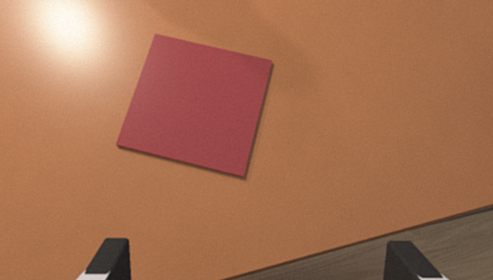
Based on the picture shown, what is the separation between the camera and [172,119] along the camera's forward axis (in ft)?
0.87

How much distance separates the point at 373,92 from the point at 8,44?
25.5 cm

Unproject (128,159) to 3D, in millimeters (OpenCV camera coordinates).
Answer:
(-76, 13, 257)

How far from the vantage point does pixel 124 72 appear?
27.7 cm

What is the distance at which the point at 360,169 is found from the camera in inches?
10.40

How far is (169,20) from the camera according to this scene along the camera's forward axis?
0.29 metres

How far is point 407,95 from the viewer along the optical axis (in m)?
0.28

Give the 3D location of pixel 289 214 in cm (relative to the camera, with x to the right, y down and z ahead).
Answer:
(2.6, 4.6, 25.2)

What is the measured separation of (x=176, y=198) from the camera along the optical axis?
251mm

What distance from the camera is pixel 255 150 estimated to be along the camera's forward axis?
26.4 centimetres

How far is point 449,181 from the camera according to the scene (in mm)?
265
